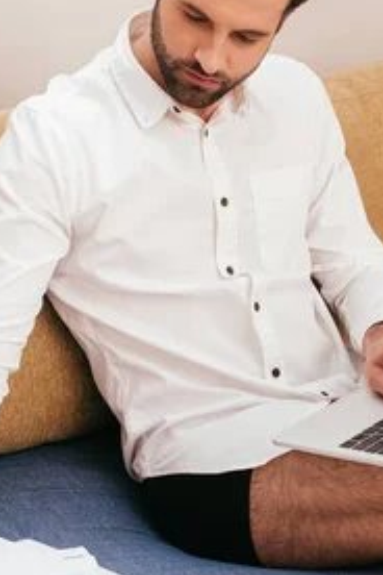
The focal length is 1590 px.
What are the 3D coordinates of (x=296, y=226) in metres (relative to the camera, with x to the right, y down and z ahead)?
(0.14, -0.08, 2.13)

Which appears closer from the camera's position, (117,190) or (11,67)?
(117,190)

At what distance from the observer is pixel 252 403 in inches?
79.8

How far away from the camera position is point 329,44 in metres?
2.81

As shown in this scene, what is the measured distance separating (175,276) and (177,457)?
0.23 metres

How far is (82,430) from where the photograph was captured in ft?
7.15

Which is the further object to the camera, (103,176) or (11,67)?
(11,67)

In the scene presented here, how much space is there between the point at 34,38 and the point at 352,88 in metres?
0.50

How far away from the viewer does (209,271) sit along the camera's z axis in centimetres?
205

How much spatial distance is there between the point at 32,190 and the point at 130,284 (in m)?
0.18

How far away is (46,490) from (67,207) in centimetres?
36

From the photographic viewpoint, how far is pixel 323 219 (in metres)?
2.19

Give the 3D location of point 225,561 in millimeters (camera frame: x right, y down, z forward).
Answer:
(41, 327, 1906)

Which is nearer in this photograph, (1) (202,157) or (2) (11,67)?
(1) (202,157)

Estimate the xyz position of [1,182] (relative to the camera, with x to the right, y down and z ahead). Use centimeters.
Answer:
(-23, -13, 195)

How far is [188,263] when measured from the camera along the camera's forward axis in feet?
6.68

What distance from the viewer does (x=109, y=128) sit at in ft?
6.60

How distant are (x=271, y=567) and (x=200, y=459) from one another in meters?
0.18

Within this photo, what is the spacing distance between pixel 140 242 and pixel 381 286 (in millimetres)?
363

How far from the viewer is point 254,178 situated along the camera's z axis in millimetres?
2091

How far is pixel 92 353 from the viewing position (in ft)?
6.74
